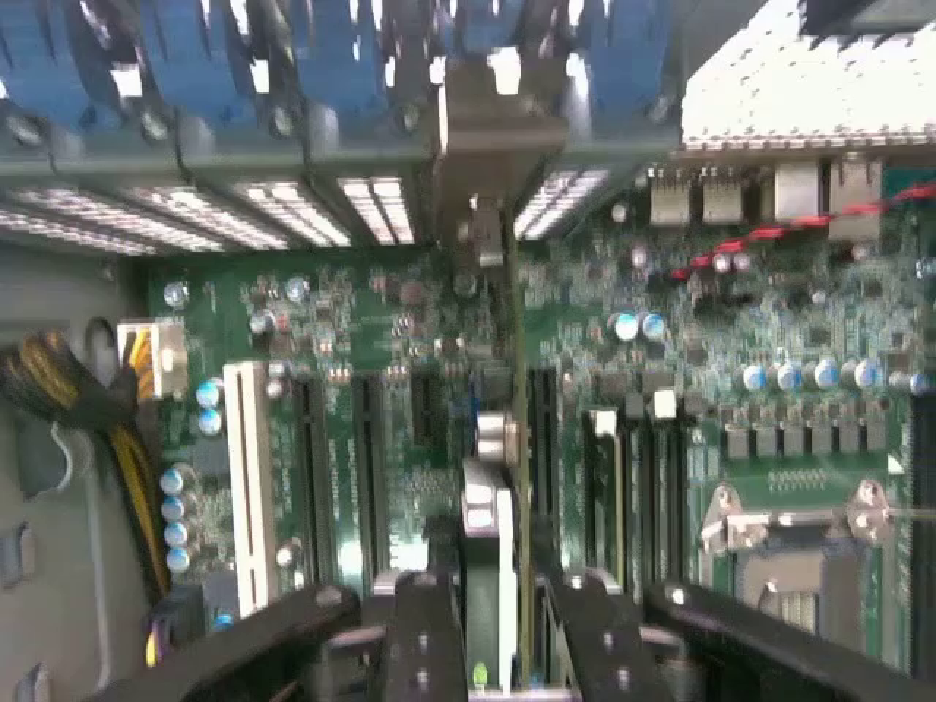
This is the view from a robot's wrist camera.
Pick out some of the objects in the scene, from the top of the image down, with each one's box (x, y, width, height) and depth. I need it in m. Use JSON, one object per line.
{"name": "green motherboard", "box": [149, 205, 787, 463], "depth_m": 0.210}
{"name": "black yellow cable bundle", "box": [0, 331, 170, 273], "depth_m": 0.132}

